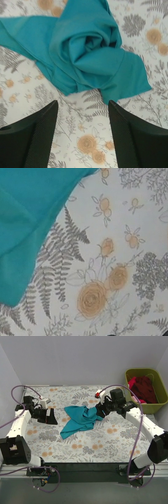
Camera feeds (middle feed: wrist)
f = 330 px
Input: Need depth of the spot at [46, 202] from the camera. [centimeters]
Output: Maybe 28cm.
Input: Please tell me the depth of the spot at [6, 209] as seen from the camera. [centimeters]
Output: Estimated at 26cm.
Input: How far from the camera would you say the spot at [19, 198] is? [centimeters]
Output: Close to 26cm.
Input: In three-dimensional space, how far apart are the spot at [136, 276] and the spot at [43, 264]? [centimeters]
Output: Straight line: 13cm.
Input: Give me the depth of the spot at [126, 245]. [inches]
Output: Roughly 15in.
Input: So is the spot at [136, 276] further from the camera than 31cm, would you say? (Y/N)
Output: Y.
